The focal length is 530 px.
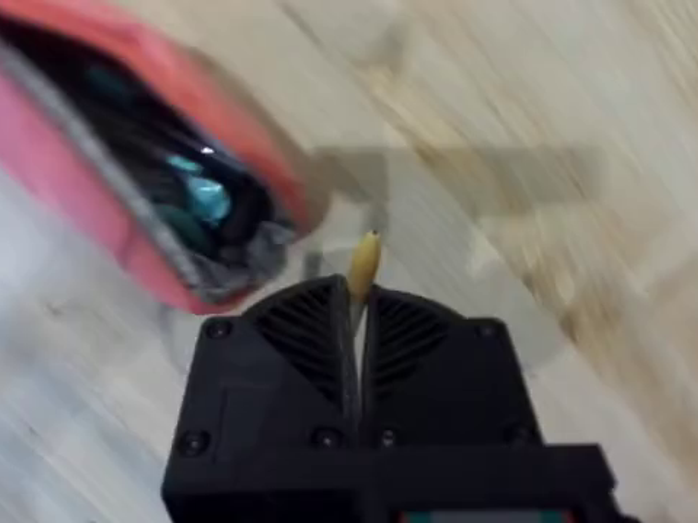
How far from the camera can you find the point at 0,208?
0.290 m

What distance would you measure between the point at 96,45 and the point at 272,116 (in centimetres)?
10.1

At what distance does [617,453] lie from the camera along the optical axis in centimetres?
32.7

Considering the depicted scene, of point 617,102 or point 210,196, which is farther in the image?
point 617,102

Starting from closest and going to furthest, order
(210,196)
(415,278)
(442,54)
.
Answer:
1. (210,196)
2. (442,54)
3. (415,278)

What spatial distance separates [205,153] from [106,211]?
0.055 meters

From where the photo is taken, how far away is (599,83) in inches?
11.22

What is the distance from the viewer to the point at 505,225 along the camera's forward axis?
0.298 meters

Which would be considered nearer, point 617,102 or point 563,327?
point 617,102

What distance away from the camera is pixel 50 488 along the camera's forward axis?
32.1 centimetres

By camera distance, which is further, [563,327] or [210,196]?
[563,327]

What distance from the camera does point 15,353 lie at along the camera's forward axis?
306 mm

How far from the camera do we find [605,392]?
31.9cm

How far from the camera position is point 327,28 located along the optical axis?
27.7 cm

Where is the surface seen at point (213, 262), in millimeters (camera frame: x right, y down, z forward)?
(-62, 0, 244)

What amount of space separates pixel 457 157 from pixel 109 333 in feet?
0.720

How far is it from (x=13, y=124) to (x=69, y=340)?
0.445ft

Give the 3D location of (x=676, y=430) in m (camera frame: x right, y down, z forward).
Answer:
(0.201, 0.104, 0.325)

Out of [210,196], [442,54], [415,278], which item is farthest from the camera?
[415,278]

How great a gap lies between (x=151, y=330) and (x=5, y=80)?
149mm

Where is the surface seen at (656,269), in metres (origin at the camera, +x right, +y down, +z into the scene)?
(0.177, 0.005, 0.306)

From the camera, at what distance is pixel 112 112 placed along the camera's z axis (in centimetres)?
24.0

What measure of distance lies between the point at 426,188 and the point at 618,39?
128mm
